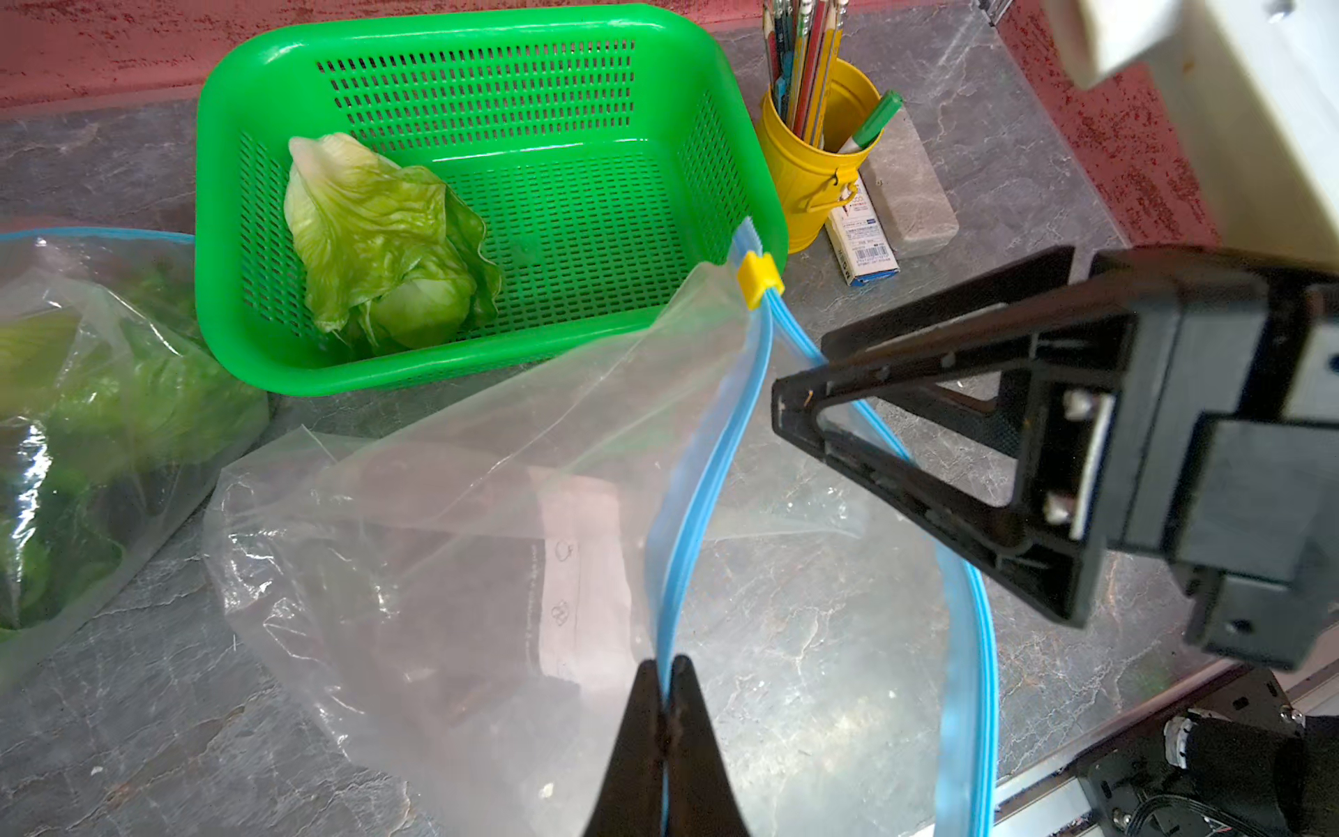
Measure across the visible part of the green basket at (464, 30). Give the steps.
Physical span ≈ 37.1 cm
Edge pixels: (197, 222), (765, 163)
Span in pixels = √((765 - 197)² + (222 - 163)²) = 571 px
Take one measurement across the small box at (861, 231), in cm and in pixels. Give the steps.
Physical span ≈ 5.4 cm
Edge pixels: (831, 244), (880, 223)
Span in pixels = √((880 - 831)² + (244 - 223)²) = 53 px
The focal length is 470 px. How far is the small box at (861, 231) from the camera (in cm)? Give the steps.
Depth = focal length × physical span / span in pixels = 470 × 5.4 / 53 = 47.9 cm
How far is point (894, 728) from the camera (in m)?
0.347
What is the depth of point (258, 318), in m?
0.295
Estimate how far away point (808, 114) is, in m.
0.344
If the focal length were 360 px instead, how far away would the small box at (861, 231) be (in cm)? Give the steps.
Depth = focal length × physical span / span in pixels = 360 × 5.4 / 53 = 36.7 cm
